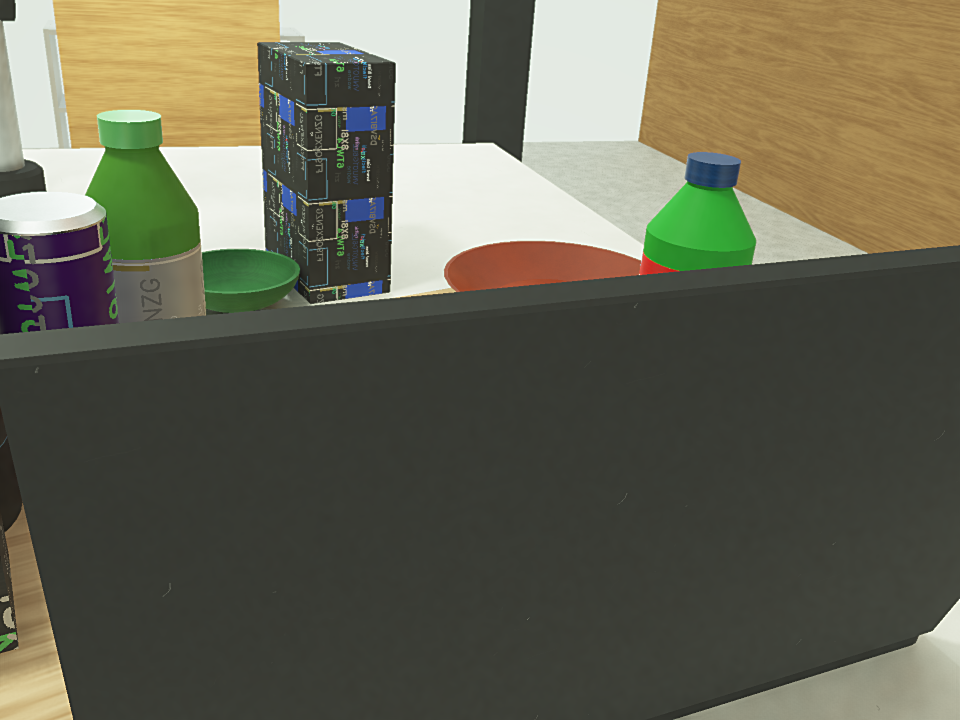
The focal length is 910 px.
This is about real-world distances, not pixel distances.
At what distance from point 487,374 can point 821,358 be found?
88mm

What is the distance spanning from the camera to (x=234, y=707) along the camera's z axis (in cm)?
22.2

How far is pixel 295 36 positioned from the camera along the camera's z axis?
7.274 feet

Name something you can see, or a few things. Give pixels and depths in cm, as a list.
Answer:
- box (328, 165): 62.9 cm

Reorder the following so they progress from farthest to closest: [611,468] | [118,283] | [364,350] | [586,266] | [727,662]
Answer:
[586,266], [118,283], [727,662], [611,468], [364,350]

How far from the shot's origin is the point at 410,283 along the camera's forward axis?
2.355 feet

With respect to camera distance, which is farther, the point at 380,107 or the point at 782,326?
the point at 380,107

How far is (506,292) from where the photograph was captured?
171 millimetres

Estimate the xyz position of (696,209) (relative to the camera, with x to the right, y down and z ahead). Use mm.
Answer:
(123, -85, 518)

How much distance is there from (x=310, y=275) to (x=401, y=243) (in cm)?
16.1

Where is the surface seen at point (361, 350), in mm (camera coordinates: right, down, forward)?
(-21, -2, 160)

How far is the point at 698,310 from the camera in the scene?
187mm

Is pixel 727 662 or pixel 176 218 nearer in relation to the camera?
pixel 727 662

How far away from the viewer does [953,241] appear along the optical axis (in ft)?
11.210

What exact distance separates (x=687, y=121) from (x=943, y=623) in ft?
16.196

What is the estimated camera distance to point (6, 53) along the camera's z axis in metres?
0.774

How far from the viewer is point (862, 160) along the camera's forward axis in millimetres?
3818

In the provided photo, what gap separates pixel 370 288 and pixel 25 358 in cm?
55.1
